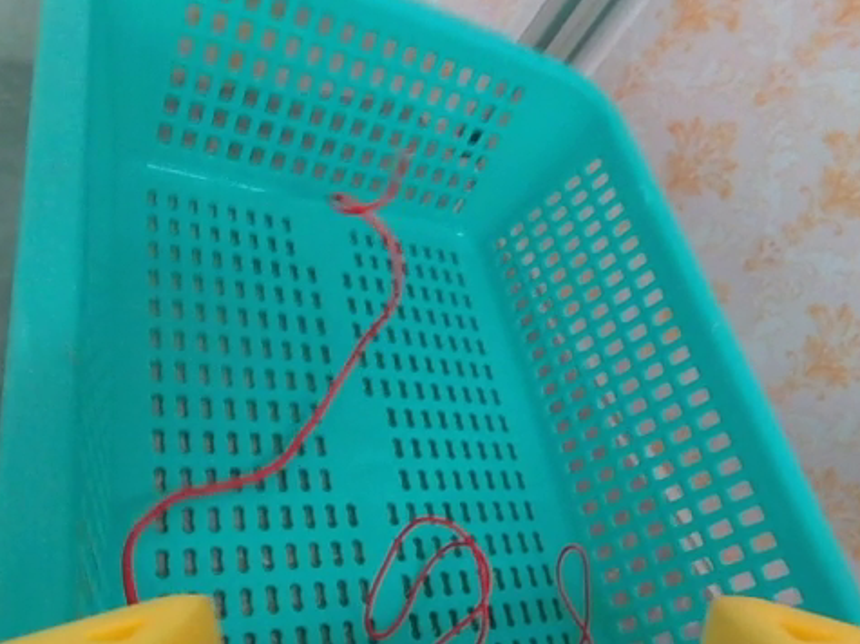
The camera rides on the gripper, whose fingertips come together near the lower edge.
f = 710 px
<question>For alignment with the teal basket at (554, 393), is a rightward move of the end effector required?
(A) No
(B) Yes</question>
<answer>(B)</answer>
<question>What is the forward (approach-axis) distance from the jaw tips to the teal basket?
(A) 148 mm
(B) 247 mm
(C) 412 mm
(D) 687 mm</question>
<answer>(B)</answer>
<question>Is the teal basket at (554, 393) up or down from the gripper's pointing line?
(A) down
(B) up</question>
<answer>(A)</answer>
